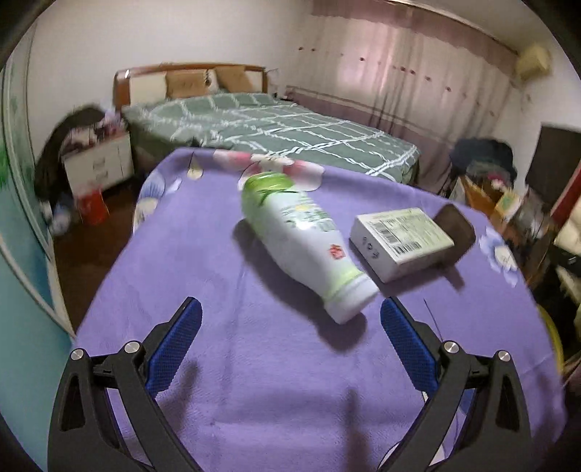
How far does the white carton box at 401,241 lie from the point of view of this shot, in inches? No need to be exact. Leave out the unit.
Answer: 8
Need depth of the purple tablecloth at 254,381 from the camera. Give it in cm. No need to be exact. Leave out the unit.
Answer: 12
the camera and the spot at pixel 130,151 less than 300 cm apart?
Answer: Yes.
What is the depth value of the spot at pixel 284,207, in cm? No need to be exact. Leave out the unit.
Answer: 17
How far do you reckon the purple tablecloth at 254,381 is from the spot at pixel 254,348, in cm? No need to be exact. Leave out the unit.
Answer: 2
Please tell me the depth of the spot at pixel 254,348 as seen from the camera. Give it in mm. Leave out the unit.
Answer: 134
